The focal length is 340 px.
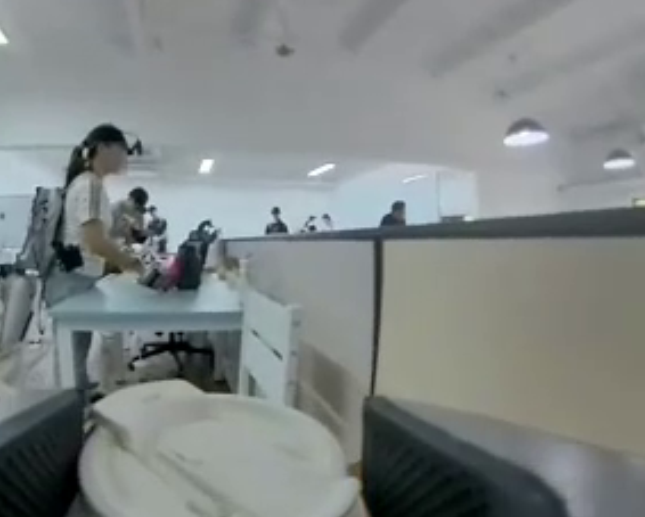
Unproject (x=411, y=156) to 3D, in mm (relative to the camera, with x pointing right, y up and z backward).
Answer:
(1270, 1393, -4793)

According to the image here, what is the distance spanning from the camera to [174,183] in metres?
4.437

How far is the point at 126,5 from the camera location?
2.451 metres

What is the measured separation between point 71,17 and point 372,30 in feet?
11.442

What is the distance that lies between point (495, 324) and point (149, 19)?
4133 mm

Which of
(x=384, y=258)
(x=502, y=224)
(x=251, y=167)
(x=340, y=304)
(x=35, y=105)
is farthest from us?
(x=251, y=167)

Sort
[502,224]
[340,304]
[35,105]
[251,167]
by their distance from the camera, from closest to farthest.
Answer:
[502,224] < [340,304] < [35,105] < [251,167]

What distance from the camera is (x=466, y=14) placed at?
3515 millimetres

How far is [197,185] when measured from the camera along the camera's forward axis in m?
4.566

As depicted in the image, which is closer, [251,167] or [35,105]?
[35,105]

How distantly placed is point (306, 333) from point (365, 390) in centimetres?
33.2

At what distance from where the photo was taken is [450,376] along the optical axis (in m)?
0.536

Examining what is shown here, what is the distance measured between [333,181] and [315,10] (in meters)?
2.492

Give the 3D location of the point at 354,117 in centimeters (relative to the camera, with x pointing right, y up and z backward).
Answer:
(47.5, 182.8, -439.2)

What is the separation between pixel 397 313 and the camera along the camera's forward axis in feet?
2.146

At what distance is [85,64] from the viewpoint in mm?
2990

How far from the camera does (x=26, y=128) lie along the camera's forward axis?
9.250ft

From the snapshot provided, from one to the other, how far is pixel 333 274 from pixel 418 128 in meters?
4.510

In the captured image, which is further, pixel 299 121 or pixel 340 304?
pixel 299 121

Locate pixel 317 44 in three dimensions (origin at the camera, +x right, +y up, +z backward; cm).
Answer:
(6.8, 276.6, -406.6)

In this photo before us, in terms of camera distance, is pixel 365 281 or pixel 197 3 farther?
pixel 197 3

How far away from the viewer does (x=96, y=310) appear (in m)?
0.964

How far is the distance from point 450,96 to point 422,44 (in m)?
1.013
